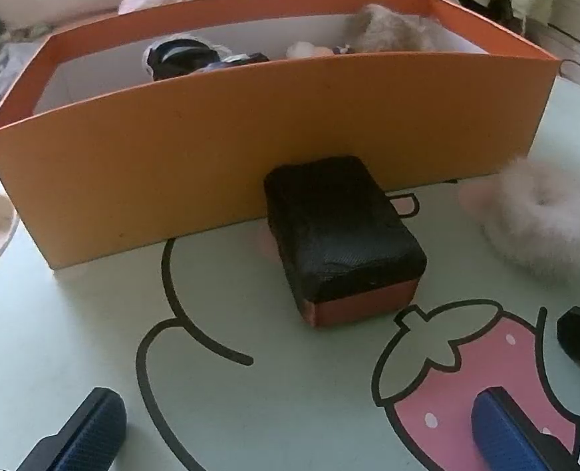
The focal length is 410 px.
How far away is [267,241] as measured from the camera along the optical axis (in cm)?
15.5

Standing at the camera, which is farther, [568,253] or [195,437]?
[568,253]

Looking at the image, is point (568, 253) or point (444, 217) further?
point (444, 217)

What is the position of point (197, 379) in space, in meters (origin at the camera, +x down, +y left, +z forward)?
(0.042, 0.028, 0.114)

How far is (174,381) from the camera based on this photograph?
0.114 metres

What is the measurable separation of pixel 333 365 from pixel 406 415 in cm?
2.6

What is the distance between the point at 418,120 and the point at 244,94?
69mm

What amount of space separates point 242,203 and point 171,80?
0.057 m

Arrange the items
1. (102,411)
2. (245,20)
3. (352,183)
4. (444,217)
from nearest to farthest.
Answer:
(102,411), (352,183), (444,217), (245,20)

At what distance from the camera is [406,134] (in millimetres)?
152

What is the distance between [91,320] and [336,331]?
0.277ft

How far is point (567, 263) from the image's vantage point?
0.125 metres

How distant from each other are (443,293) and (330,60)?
0.087 meters

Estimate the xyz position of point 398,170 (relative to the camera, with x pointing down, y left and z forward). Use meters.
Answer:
(-0.028, -0.045, 0.167)

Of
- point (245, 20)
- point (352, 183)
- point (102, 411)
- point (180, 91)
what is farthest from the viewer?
point (245, 20)

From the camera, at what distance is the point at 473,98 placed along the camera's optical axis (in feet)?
0.485

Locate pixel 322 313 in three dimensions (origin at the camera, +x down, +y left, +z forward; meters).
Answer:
(0.022, -0.009, 0.115)

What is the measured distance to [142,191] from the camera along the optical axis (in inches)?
5.33

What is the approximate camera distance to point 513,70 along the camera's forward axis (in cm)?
14.2

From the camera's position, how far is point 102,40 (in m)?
0.194

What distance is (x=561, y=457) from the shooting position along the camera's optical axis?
62mm

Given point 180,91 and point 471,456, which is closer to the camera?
point 471,456
